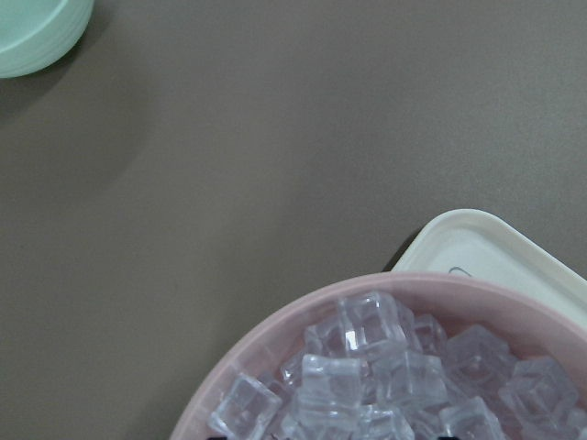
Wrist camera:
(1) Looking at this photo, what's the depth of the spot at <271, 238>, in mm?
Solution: 273 millimeters
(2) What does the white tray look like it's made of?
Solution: It looks like it's made of plastic.
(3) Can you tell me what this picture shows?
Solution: A pale pink container full of clear cubes sits on a grey surface, with part of a white tray and part of a pale green round item also in view.
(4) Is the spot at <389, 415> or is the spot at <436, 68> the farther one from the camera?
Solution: The spot at <436, 68>
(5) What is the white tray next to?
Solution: It is next to the pink container.
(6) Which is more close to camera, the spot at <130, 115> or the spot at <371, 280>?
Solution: The spot at <371, 280>
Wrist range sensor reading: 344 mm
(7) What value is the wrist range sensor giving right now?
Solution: The wrist range sensor reads 344 mm.
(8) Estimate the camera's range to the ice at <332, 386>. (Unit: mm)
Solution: 176 millimeters
